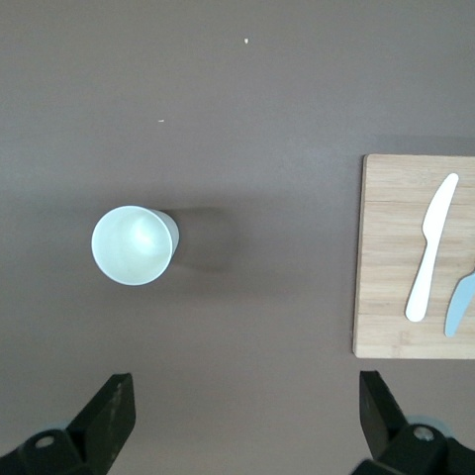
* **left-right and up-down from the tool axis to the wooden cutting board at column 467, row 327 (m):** right: 0.246; down: 0.078
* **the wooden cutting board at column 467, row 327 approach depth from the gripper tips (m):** 0.279
